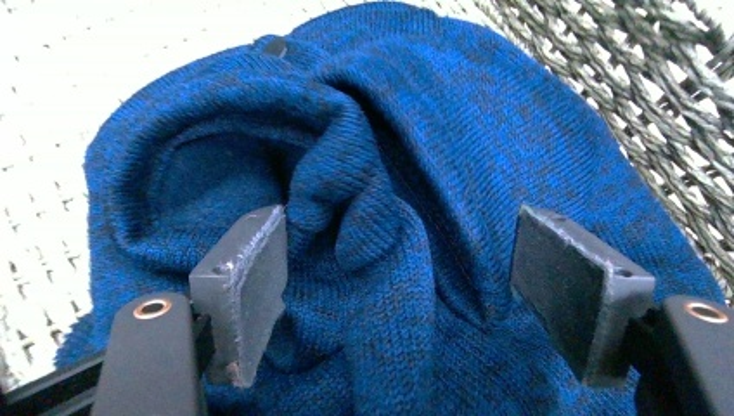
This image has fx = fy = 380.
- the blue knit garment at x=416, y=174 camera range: 11.9 centimeters.
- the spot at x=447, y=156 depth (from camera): 11.8 centimeters.
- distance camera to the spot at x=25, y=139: 15.7 centimeters.
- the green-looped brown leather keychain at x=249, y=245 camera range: Can't see any green-looped brown leather keychain.
